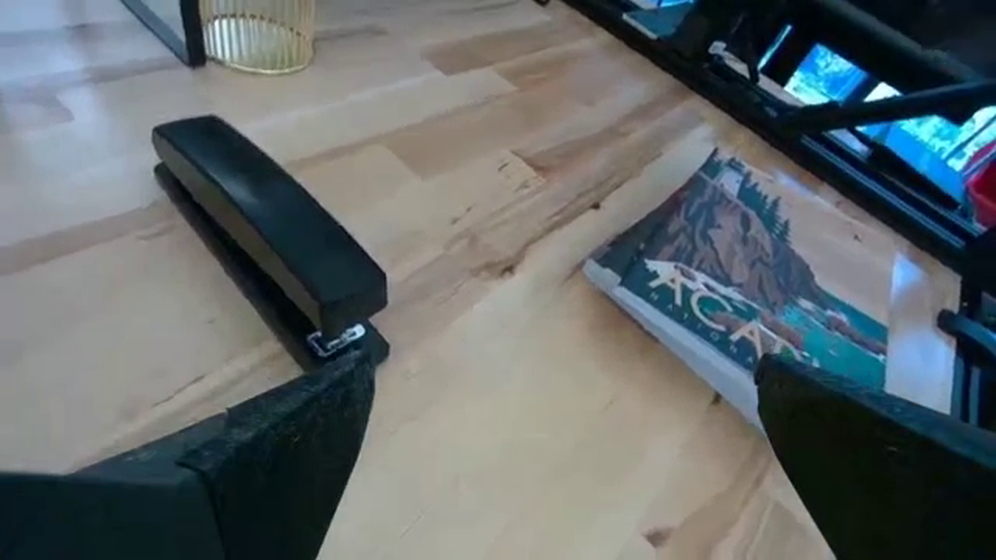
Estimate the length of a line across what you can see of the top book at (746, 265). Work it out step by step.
Actual size: about 16.9 cm
Endpoints: (668, 196), (882, 384)
Size in pixels = sqrt((882 - 668)^2 + (384 - 196)^2) = 285 px
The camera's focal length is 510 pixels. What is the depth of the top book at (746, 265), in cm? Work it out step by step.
Depth = focal length * actual size / size in pixels = 510 * 16.9 / 285 = 30.2 cm
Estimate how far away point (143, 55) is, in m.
0.320
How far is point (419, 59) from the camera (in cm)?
42.1
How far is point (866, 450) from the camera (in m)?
0.069
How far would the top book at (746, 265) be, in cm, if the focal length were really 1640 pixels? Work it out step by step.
Depth = focal length * actual size / size in pixels = 1640 * 16.9 / 285 = 97.2 cm
